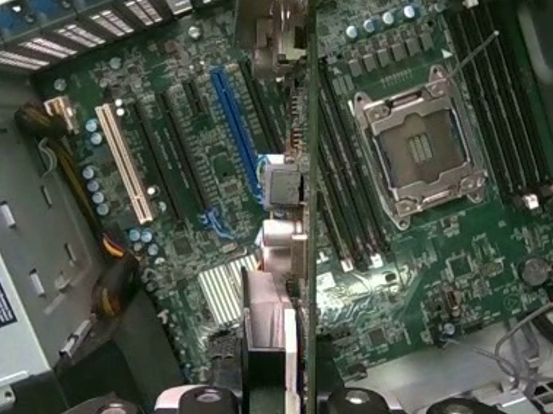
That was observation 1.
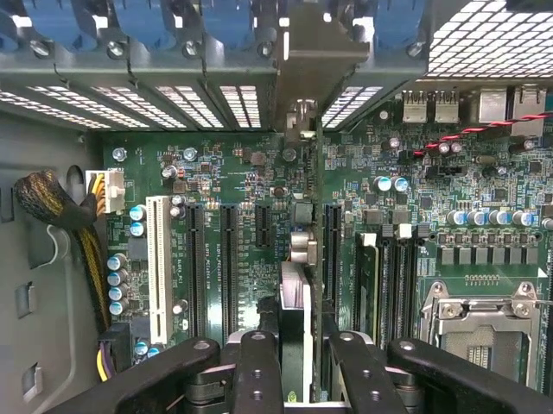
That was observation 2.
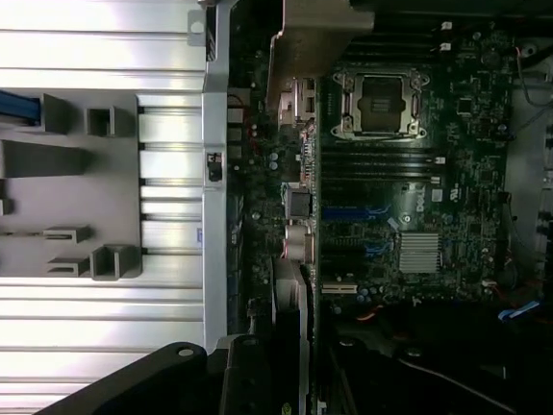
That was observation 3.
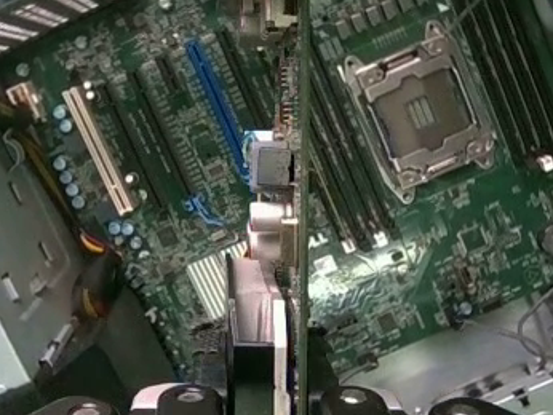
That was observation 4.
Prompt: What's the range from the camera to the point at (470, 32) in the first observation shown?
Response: I'd say 15.7 in.

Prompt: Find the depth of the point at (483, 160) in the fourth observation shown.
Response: Close to 16.4 in.

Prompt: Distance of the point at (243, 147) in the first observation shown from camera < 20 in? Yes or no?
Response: Yes

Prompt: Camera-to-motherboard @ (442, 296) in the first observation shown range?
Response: 16.9 in.

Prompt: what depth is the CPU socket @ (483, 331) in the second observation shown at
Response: I'd estimate 8.2 in.

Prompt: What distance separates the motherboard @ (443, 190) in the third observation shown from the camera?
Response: I'd estimate 16.3 in.

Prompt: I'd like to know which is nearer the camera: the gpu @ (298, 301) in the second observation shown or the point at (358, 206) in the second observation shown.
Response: Should be the gpu @ (298, 301) in the second observation shown.

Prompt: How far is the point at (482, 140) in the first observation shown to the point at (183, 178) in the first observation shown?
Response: Around 8.3 in.

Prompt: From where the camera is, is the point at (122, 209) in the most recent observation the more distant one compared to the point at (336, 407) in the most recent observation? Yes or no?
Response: Yes

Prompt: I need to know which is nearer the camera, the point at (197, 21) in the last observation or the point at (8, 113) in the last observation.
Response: It's the point at (8, 113) in the last observation.

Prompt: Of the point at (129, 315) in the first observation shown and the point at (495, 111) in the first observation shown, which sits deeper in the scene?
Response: The more distant is the point at (495, 111) in the first observation shown.

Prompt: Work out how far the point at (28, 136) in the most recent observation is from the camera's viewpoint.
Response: 14.6 in, roughly.

